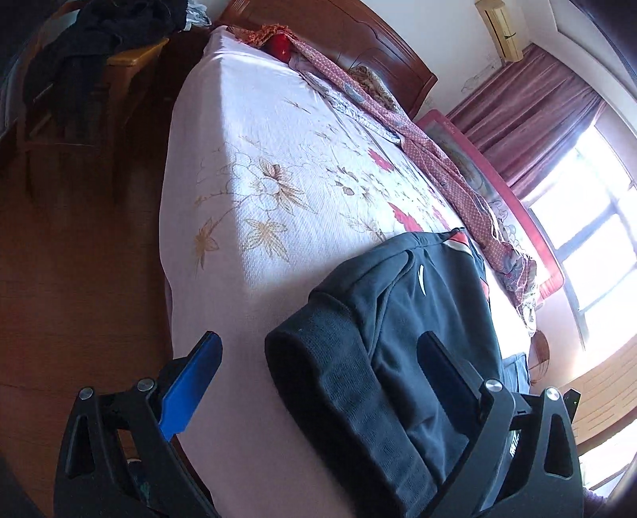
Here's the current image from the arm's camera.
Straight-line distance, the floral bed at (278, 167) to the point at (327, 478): 25.7 centimeters.
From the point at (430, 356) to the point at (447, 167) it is 116.8 centimeters.
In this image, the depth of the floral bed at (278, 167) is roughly 23.1 centimeters.
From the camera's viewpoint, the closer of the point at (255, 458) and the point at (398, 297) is the point at (255, 458).
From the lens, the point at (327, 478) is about 9.5 centimeters away.
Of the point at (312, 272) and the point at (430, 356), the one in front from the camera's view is the point at (430, 356).
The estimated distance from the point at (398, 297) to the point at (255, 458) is 14.9 centimeters.
